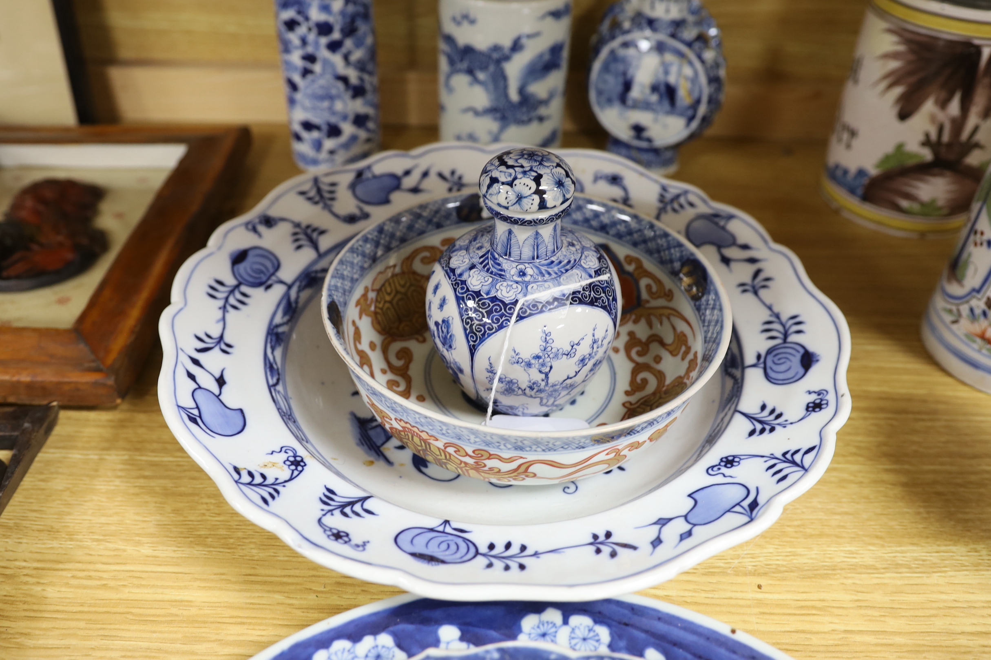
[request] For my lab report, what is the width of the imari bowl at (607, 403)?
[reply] I'd estimate 21.4 cm.
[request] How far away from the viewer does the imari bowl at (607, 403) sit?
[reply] Looks like 57.4 cm.
